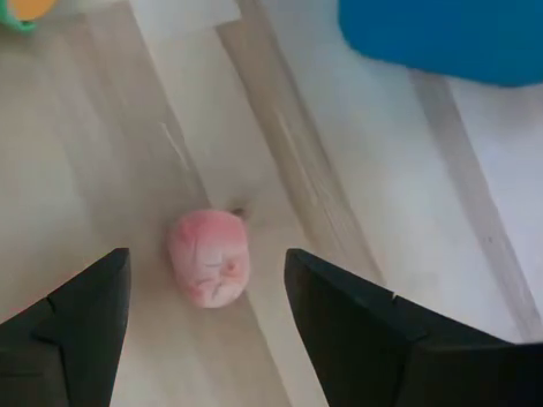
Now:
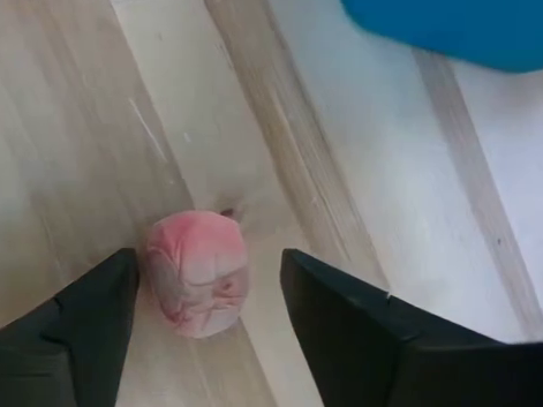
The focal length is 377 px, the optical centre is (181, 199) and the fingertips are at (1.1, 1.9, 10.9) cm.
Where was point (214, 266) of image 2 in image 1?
[221, 253]
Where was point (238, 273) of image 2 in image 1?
[240, 258]
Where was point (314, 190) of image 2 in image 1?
[313, 194]
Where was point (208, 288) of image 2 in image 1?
[216, 269]
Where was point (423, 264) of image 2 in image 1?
[415, 258]
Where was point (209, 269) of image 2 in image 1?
[217, 254]
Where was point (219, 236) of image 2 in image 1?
[226, 230]
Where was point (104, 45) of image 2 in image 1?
[140, 80]
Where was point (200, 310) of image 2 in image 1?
[209, 286]
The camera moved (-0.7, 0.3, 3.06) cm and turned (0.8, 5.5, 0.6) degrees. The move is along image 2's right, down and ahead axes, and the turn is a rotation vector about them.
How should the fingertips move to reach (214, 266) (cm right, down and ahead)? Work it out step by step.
In image 1: (221, 253)
Lens distortion: small
Without the rotation = (221, 253) rotated by (-0.8, -5.5, -0.6) degrees = (185, 258)
Shift in x = 185 − 214 = -29 px
Pixels from centre = 185 − 181 = 4 px
Depth = (focal length × move right − pixels from centre × move ahead) ÷ shift = (377 × (-0.7) − 4 × 3.06) ÷ (-29) = (-263.9 − 12.24) ÷ (-29) = -276.14 ÷ (-29) = 9.5 cm
Right of the camera = (x − centre x) × depth ÷ focal length = (214 − 181) × 9.5 ÷ 377 = 0.8 cm
Down from the camera = (y − centre y) × depth ÷ focal length = (266 − 199) × 9.5 ÷ 377 = 1.7 cm
Offset = (right, down, depth) − fingertips = (0.8, 1.7, 9.5) − (1.1, 1.9, 10.9) = (-0.3, -0.2, -1.4) cm
If I closed now, would that point be between the fingertips? yes
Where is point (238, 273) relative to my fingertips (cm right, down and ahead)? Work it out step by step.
In image 1: (240, 258)
Lens distortion: small
Without the rotation = (240, 258) rotated by (-0.8, -5.5, -0.6) degrees = (204, 262)
Shift in x = 204 − 238 = -34 px
Pixels from centre = 204 − 181 = 23 px
Depth = (focal length × move right − pixels from centre × move ahead) ÷ shift = (377 × (-0.7) − 23 × 3.06) ÷ (-34) = (-263.9 − 70.38) ÷ (-34) = -334.28 ÷ (-34) = 9.8 cm
Right of the camera = (x − centre x) × depth ÷ focal length = (238 − 181) × 9.8 ÷ 377 = 1.5 cm
Down from the camera = (y − centre y) × depth ÷ focal length = (273 − 199) × 9.8 ÷ 377 = 1.9 cm
Offset = (right, down, depth) − fingertips = (1.5, 1.9, 9.8) − (1.1, 1.9, 10.9) = (0.4, 0.0, -1.1) cm
If I closed now, would that point be between the fingertips? yes
